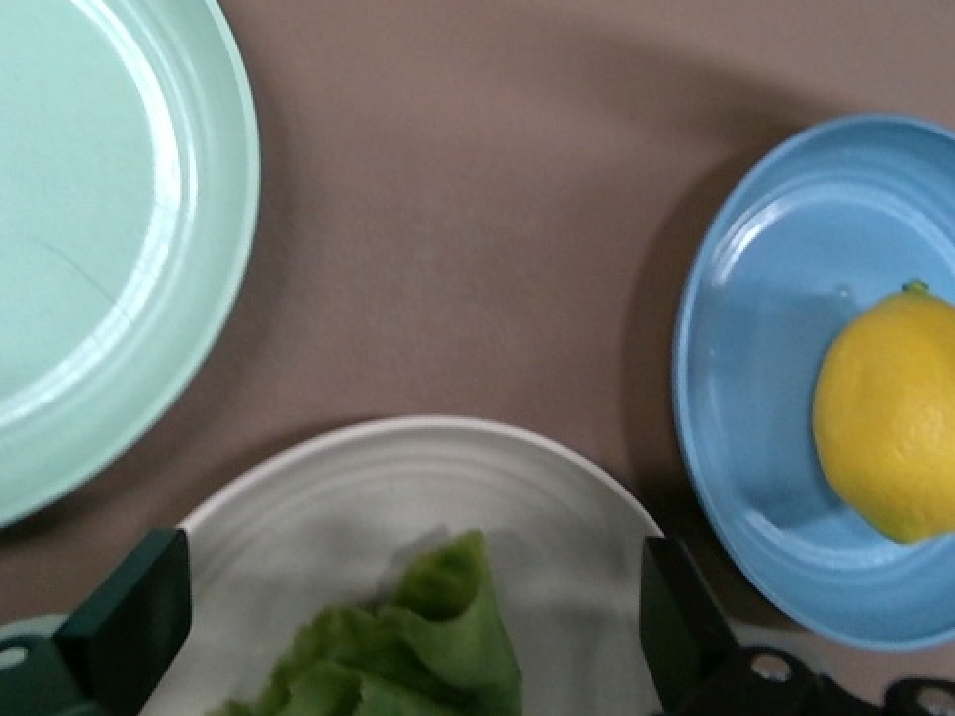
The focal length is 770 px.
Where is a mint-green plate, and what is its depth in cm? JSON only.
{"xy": [44, 157], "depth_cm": 21.5}
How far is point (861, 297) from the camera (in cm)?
30.4
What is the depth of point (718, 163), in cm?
29.3
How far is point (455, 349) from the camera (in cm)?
25.4
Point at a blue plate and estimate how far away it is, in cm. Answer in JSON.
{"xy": [874, 200], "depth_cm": 30.6}
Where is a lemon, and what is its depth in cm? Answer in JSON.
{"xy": [922, 418], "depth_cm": 24.4}
